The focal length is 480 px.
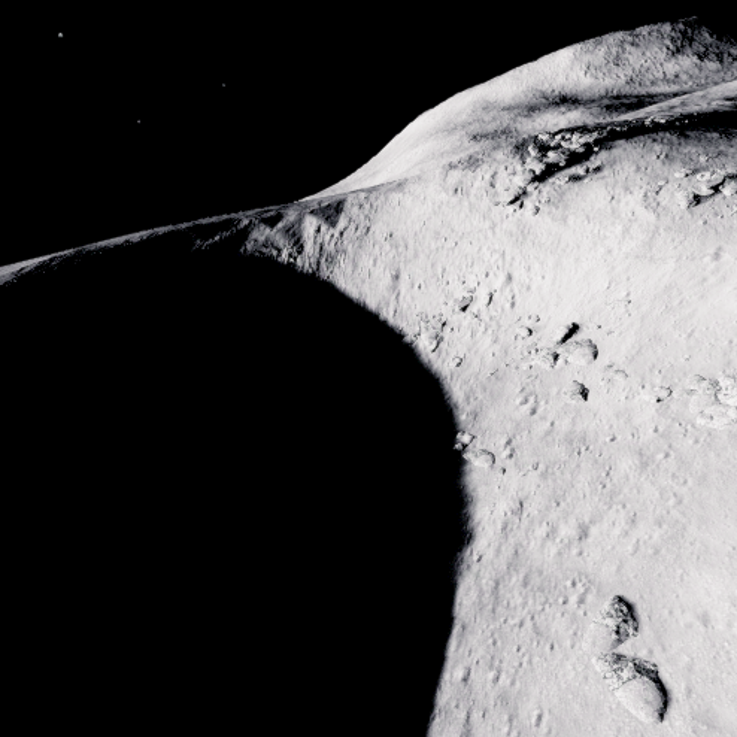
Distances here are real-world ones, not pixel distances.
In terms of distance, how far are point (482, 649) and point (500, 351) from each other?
63.4ft

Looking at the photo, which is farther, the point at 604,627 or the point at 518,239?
the point at 518,239

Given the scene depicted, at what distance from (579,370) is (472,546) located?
1158 cm

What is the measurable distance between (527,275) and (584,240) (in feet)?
13.5

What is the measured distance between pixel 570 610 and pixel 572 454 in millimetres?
7790

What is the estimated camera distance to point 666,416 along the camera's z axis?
18.1 m

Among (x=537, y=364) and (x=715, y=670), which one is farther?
(x=537, y=364)

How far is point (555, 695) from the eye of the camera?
10.7 metres

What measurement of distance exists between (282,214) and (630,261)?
3739 centimetres

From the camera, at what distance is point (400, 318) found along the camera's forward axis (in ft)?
122

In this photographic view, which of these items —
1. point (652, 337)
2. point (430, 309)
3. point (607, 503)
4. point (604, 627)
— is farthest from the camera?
point (430, 309)

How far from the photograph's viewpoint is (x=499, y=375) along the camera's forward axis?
91.4ft

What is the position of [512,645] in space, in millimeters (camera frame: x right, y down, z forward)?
(3956, 7543, 12544)

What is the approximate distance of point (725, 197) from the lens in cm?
2733

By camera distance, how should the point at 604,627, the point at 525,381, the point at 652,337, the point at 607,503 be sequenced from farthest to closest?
the point at 525,381 → the point at 652,337 → the point at 607,503 → the point at 604,627

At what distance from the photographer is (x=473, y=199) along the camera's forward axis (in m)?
40.5

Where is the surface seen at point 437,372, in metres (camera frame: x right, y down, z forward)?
(4.65, 0.28, 31.17)

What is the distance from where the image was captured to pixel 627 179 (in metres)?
33.4

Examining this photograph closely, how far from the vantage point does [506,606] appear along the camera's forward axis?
45.8 ft

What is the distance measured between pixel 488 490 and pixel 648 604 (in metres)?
8.55

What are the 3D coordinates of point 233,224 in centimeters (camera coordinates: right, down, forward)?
(-1470, -1579, 5399)

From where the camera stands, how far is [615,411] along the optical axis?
2013cm

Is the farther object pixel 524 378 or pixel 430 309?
pixel 430 309
